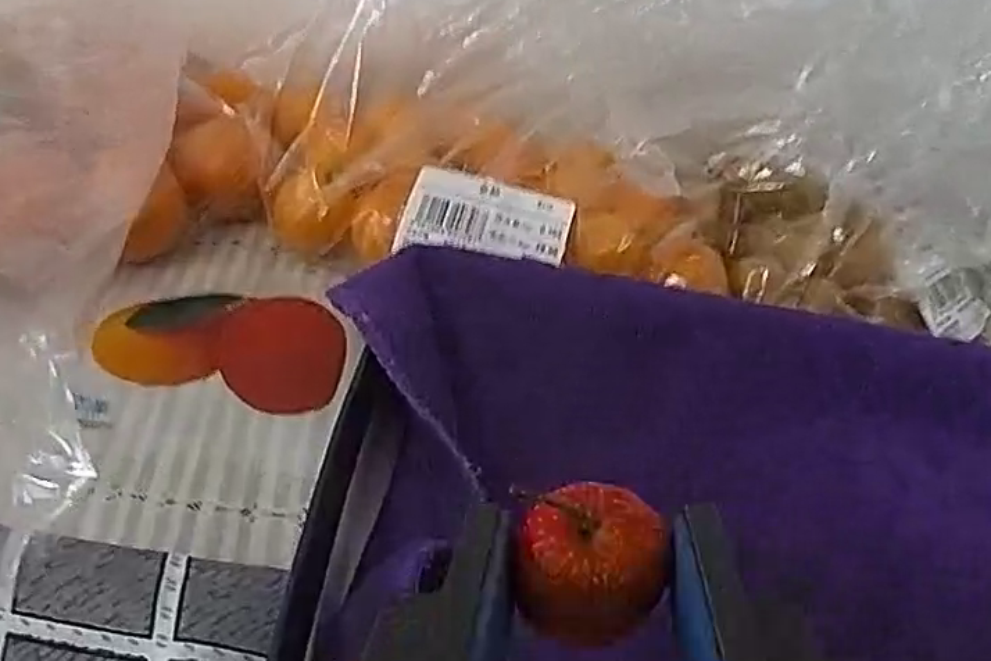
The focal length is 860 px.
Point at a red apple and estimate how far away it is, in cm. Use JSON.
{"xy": [590, 561], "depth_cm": 11.2}
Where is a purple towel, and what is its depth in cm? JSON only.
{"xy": [951, 460], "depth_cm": 27.0}
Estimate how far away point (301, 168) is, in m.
0.288
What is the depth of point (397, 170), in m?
0.290
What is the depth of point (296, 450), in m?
0.230
